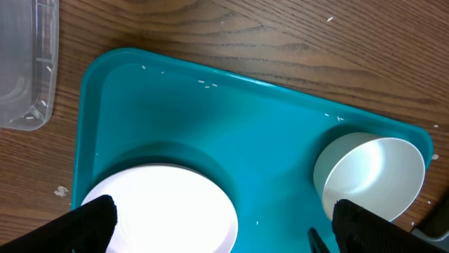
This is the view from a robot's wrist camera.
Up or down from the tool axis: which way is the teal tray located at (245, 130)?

down

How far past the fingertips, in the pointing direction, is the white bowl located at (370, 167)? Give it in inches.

6.6

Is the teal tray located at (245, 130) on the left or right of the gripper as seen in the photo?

right

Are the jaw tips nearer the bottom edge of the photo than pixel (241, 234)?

no

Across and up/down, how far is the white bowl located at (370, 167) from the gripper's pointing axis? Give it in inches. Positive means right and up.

7.3, -4.0

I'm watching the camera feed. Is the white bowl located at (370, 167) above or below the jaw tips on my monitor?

above

